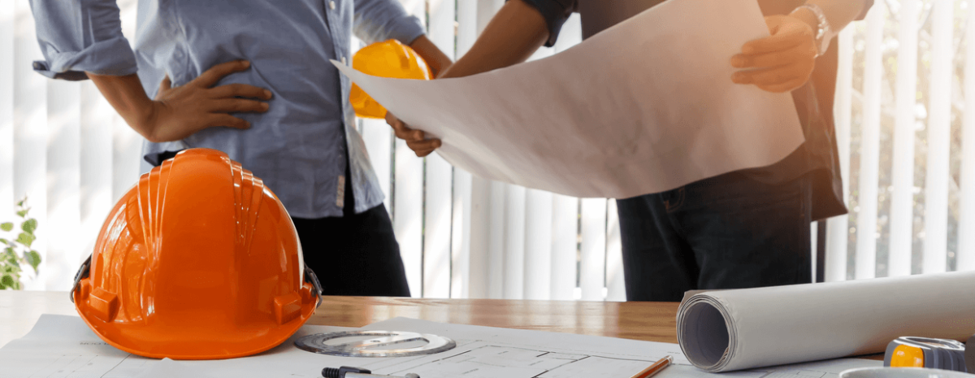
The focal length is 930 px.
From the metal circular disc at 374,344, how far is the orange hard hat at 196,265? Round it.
~7 in.
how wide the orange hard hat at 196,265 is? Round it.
~9 in.
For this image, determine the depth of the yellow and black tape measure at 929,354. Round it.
~28 in.
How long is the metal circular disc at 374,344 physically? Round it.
~6 in.
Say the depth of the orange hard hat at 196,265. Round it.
~34 in.
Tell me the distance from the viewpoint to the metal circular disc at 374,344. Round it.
~36 in.
